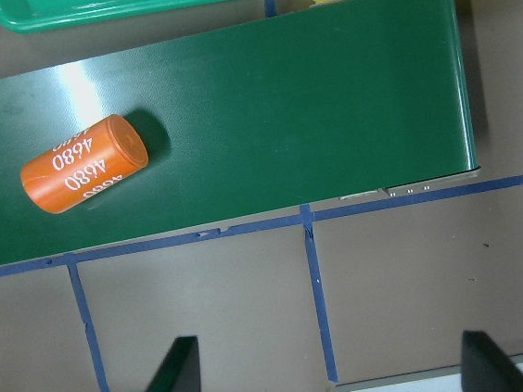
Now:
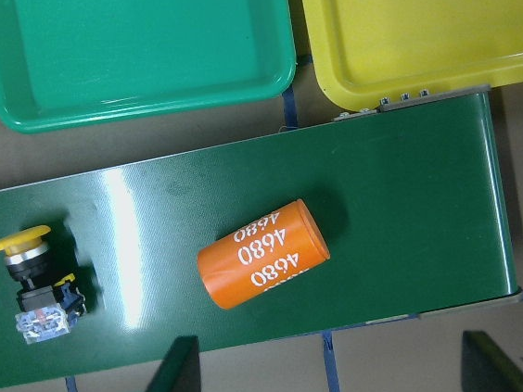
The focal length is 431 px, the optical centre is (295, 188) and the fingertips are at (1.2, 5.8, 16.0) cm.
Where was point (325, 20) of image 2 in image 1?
out of view
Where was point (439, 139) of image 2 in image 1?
[405, 23]
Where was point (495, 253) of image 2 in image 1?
[455, 130]
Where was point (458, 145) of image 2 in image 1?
[423, 29]
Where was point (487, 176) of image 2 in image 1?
[449, 57]
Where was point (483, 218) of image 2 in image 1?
[444, 98]
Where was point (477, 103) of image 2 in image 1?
out of view
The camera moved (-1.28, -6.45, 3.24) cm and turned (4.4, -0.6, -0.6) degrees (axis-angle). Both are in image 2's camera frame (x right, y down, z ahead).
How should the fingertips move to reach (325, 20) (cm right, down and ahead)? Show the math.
In image 1: out of view, so can't triangulate
Depth by eye: about 34.1 cm
Right of the camera = (x - centre x) * depth / focal length = (325 - 295) * 34.1 / 431 = 2.4 cm
Down from the camera = (y - centre y) * depth / focal length = (20 - 188) * 34.1 / 431 = -13.3 cm
From the fingertips = (right, down, depth) - fingertips = (2.4, -13.3, 34.1) - (1.2, 5.8, 16.0) = (1.2, -19.1, 18.1) cm
Would closing now pinch that exact spot? no
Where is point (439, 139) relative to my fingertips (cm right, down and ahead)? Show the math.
In image 1: (405, 23)
Lens distortion: small
Corrected for the turn = (405, 23) rotated by (-4.4, 0.6, 0.6) degrees = (408, 61)
Shift in y = 61 - 139 = -78 px
Pixels from centre = 61 - 188 = -127 px
Depth = (focal length * move down - pixels from centre * move ahead) / shift = (431 * (-6.45) - (-127) * 3.24) / (-78) = (-2779.95 - (-411.48)) / (-78) = -2368.47 / (-78) = 30.4 cm
Right of the camera = (x - centre x) * depth / focal length = (439 - 295) * 30.4 / 431 = 10.2 cm
Down from the camera = (y - centre y) * depth / focal length = (139 - 188) * 30.4 / 431 = -3.5 cm
From the fingertips = (right, down, depth) - fingertips = (10.2, -3.5, 30.4) - (1.2, 5.8, 16.0) = (9.0, -9.3, 14.4) cm
Would closing now pinch that exact spot? no
